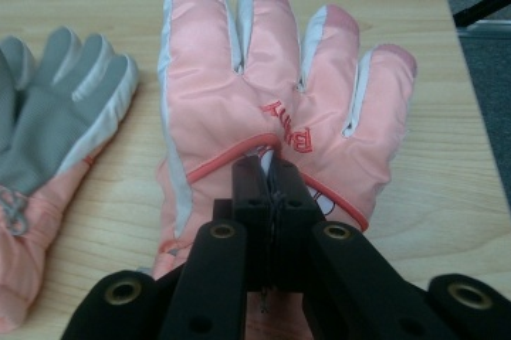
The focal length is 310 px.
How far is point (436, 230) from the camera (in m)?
0.165
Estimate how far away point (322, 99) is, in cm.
13.8
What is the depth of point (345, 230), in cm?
7.2
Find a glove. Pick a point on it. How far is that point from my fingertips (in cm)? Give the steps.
Where the fingertips would meet: at (255, 187), depth ≈ 11.2 cm
Glove: at (263, 94), depth ≈ 12.5 cm
Ahead = object depth − fingertip depth = 12.5 − 11.2 = 1.3 cm
Right of the fingertips ≈ 0.4 cm
Down from the fingertips ≈ -3.7 cm
Straight-line distance = √(ahead² + right² + down²) = √(1.3² + 0.4² + (-3.7)²) = 3.9 cm
